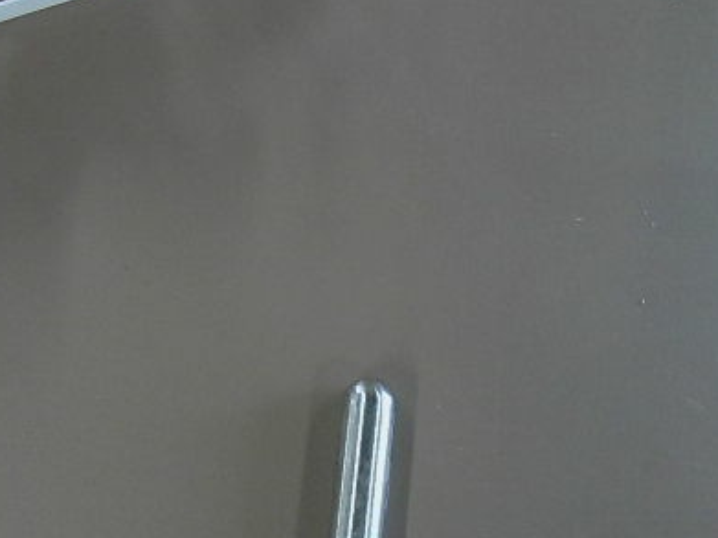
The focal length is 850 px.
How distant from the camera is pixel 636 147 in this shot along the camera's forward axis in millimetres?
419

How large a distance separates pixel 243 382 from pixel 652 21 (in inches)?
10.37

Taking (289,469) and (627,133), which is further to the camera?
(627,133)

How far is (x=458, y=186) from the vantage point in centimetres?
41.1

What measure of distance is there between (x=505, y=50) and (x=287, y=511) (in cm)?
24.2

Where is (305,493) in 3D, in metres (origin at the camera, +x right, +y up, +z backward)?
(-0.024, -0.102, -0.383)

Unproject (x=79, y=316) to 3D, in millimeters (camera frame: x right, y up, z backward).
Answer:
(-128, -22, -389)

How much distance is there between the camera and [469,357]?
1.307 ft

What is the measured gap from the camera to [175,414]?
0.39 m

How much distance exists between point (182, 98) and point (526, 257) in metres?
0.18

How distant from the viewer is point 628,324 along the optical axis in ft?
1.33

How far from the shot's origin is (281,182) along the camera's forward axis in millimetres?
405

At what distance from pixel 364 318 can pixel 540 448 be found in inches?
4.00

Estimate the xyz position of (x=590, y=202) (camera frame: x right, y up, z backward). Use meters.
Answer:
(0.110, 0.031, -0.413)

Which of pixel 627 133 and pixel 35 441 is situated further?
pixel 627 133

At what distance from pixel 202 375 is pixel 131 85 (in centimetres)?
14.1

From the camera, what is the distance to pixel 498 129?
416mm

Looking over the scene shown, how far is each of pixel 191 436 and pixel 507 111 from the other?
0.21 m

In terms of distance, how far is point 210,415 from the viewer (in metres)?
0.39

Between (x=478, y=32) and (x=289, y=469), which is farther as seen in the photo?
(x=478, y=32)

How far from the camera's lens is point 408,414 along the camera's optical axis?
0.39 metres
